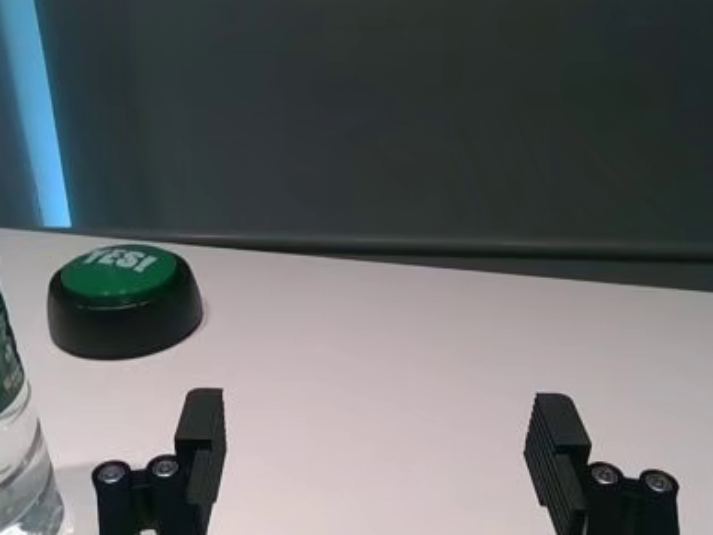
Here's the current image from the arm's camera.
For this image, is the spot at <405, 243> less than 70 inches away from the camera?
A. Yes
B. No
A
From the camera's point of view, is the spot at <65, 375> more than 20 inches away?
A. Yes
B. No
B
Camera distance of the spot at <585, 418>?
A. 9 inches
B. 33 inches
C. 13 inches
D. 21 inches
C
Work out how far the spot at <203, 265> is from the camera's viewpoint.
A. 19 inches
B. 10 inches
A
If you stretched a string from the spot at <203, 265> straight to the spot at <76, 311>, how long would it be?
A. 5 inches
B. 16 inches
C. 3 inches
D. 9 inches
A
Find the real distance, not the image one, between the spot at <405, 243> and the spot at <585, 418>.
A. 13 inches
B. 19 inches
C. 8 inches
B
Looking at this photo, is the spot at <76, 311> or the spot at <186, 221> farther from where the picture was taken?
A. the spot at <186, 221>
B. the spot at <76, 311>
A
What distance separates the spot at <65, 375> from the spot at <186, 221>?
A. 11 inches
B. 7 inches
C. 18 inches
C
